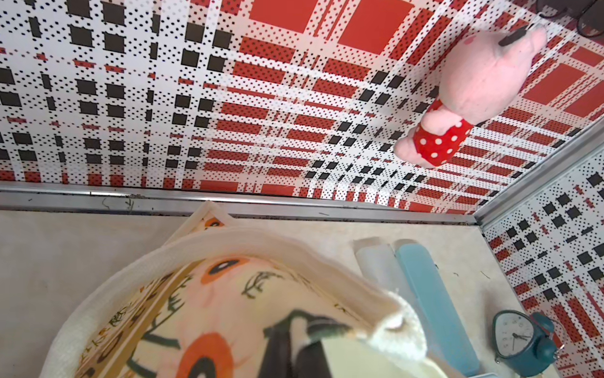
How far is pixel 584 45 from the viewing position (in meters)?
0.48

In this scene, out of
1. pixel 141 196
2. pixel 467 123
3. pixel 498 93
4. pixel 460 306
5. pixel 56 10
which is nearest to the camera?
pixel 56 10

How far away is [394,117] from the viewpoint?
546mm

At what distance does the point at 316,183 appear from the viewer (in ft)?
2.19

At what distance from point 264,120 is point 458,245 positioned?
1.752ft

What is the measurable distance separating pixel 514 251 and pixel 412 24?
65.4 cm

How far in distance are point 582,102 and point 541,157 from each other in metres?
0.15

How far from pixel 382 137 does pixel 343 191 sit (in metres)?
0.16

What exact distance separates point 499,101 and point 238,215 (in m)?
0.42

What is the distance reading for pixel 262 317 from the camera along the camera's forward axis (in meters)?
0.11

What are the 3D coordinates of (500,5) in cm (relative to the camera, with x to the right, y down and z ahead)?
(24.7, -21.5, 39.7)

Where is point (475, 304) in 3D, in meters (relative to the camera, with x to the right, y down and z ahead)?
(0.343, 0.211, 0.674)

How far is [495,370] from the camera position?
0.61 m

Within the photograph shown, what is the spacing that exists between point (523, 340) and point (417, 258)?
0.659ft

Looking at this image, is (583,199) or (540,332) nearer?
(540,332)

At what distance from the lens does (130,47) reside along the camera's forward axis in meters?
0.35

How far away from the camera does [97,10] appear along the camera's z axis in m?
0.31

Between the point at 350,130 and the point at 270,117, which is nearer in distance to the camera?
the point at 270,117

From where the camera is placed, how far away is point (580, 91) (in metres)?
0.57

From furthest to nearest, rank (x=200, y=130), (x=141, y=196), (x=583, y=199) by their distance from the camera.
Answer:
(x=583, y=199) > (x=141, y=196) > (x=200, y=130)

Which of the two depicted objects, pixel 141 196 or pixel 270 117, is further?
pixel 141 196

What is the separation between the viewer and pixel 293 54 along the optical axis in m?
0.40

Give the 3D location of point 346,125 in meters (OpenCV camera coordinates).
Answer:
(0.073, -0.101, 0.538)
